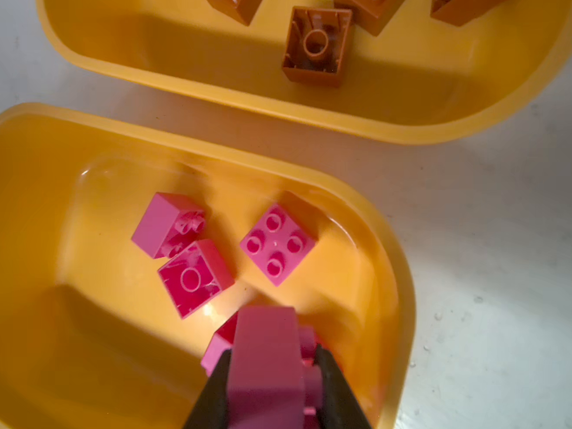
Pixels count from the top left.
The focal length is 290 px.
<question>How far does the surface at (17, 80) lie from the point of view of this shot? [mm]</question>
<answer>235</answer>
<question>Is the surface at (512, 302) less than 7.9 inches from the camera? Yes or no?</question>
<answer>Yes</answer>
